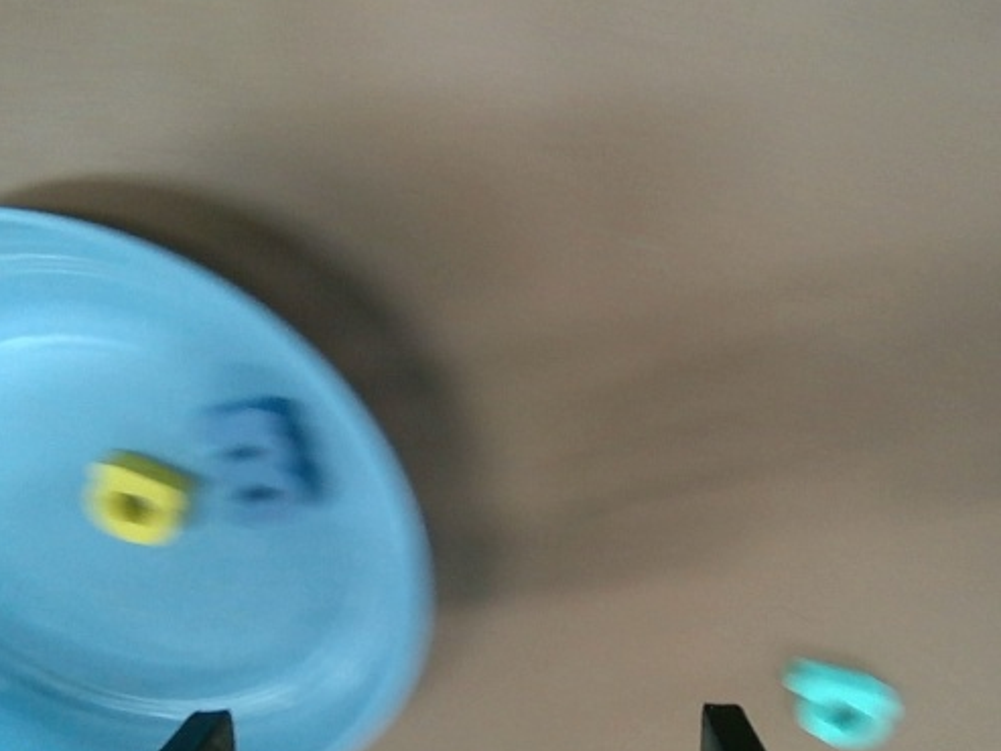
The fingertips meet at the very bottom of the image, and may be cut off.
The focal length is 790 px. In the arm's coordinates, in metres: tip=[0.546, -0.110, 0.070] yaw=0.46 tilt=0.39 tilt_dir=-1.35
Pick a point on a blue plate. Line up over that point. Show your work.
Blue plate: pixel (49, 354)
Where the gripper would land: (509, 521)
Error right in the picture ≈ -0.125 m
Error up in the picture ≈ 0.053 m
Picture right, in the arm's axes = (cos(yaw), sin(yaw)) = (cos(0.46), sin(0.46)) = (0.896, 0.444)
Picture up, in the arm's axes = (-sin(yaw), cos(yaw)) = (-0.444, 0.896)
Move = error right · picture right + error up · picture up = -0.125 · (0.896, 0.444) + 0.053 · (-0.444, 0.896) = (-0.136, -0.008) m
Goal = tip + move = (0.546, -0.110) + (-0.136, -0.008) = (0.410, -0.118) m
Length of the move = √((-0.136)² + (-0.008)²) = 0.136 m
Lined up before moving (within 0.02 m)? 0.136 ≥ 0.02, so no
